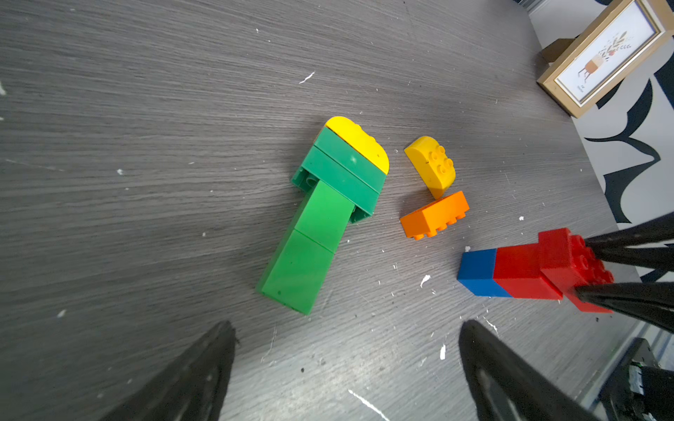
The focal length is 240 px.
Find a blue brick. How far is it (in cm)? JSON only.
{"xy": [478, 262], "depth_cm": 23.4}
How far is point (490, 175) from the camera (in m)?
0.324
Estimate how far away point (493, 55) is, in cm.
44.2
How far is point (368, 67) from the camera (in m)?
0.268
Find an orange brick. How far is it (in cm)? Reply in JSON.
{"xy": [429, 220], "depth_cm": 20.3}
